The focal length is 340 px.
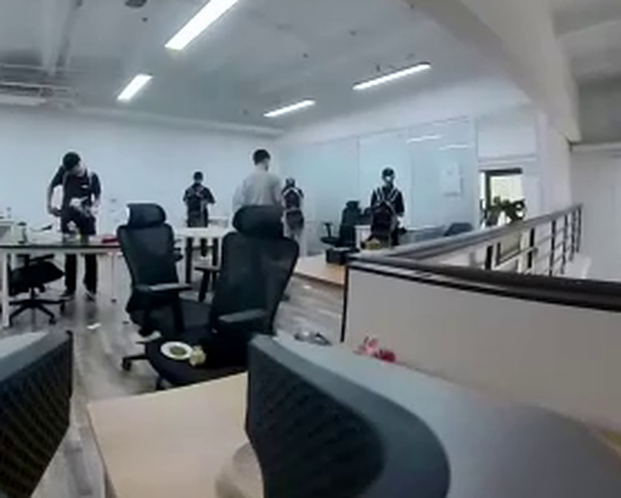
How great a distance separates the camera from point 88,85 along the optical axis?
4196 millimetres

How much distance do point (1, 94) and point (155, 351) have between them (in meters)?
5.055

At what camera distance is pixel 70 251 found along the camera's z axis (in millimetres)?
2314

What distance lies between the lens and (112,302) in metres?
3.232

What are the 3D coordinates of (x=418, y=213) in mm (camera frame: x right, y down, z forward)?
(1746, -528, 5799)

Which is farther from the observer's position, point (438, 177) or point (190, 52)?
point (438, 177)

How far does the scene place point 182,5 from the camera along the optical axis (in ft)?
10.480

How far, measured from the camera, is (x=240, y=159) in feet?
21.019

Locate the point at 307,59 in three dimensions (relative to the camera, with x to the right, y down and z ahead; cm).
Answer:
(14.0, -311.8, 532.0)

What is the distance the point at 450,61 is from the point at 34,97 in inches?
263.10

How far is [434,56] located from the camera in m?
5.194

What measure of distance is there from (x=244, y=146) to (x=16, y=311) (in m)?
5.133

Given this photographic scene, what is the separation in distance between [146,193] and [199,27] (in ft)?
11.214

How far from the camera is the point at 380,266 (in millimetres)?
1087

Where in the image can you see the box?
(235, 492)

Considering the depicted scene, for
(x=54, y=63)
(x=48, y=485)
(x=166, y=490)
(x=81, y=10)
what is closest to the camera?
(x=166, y=490)

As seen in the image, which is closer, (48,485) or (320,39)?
(48,485)

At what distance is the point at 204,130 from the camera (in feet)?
19.009
